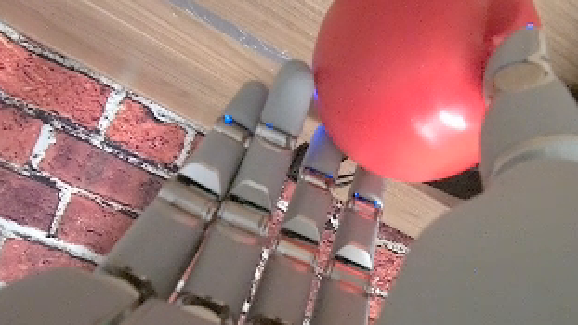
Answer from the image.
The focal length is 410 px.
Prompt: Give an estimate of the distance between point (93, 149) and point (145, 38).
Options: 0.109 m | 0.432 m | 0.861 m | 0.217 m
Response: 0.217 m

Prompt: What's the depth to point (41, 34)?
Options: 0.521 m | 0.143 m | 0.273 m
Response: 0.521 m

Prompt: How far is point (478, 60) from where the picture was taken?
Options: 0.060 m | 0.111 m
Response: 0.111 m

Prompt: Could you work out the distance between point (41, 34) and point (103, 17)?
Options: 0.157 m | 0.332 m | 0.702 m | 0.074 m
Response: 0.157 m

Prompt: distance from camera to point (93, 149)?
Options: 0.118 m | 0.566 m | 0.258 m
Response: 0.566 m

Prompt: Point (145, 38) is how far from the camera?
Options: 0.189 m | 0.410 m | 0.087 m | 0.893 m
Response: 0.410 m

